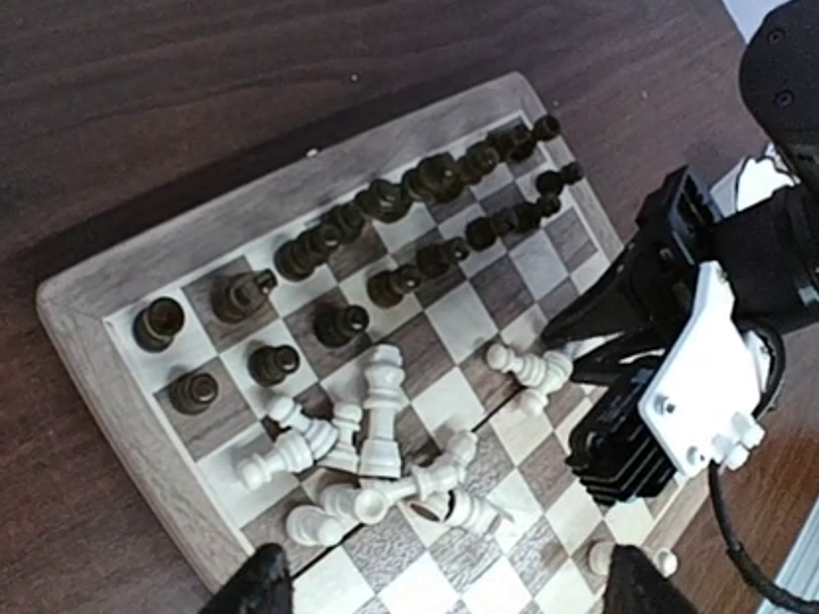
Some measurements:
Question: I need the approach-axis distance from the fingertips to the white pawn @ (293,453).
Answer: 5 inches

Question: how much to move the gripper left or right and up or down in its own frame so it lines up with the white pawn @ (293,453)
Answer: Left 2 inches, down 3 inches

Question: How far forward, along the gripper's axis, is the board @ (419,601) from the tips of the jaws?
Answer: 4 inches

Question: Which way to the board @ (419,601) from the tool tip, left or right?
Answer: Left

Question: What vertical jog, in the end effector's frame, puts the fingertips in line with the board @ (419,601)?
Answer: Down 6 inches

